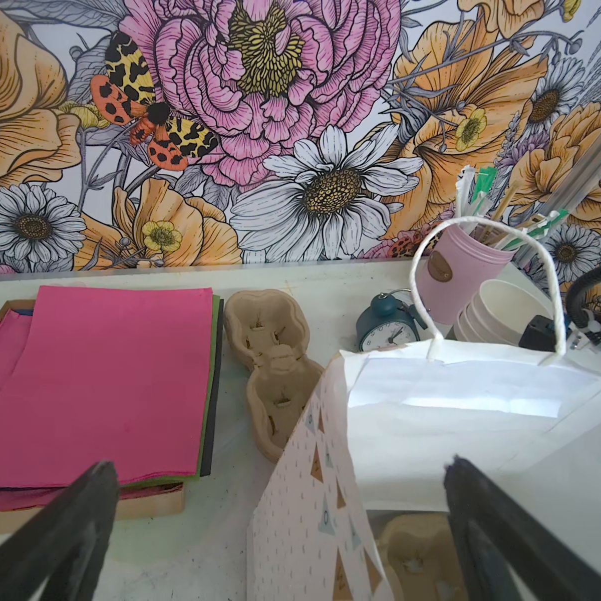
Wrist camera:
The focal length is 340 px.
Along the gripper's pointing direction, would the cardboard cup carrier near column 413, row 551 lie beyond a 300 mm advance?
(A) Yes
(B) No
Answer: (B)
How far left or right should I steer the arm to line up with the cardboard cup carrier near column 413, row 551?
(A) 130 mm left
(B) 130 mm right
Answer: (B)
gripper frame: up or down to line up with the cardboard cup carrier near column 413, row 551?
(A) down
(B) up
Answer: (A)
